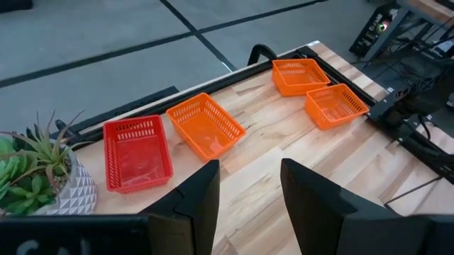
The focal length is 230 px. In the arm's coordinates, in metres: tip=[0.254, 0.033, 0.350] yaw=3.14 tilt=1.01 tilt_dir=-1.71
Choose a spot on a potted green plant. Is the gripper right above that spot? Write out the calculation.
Potted green plant: at (35, 176)
Going straight down, the gripper lands: below the picture
Offset right in the picture ~ -0.222 m
Offset up in the picture ~ 0.080 m
Picture right, in the arm's axes = (cos(yaw), sin(yaw)) = (cos(3.14), sin(3.14)) = (-1.000, 0.002)
Picture up, in the arm's axes = (-sin(yaw), cos(yaw)) = (-0.002, -1.000)
Move = offset right * picture right + offset up * picture up = -0.222 * (-1.000, 0.002) + 0.080 * (-0.002, -1.000) = (0.222, -0.080) m
Target = tip + move = (0.254, 0.033) + (0.222, -0.080) = (0.476, -0.047) m
Length of the move = sqrt(0.222**2 + (-0.080)**2) = 0.236 m
Lined up (within 0.02 m)? 0.236 >= 0.02, so no
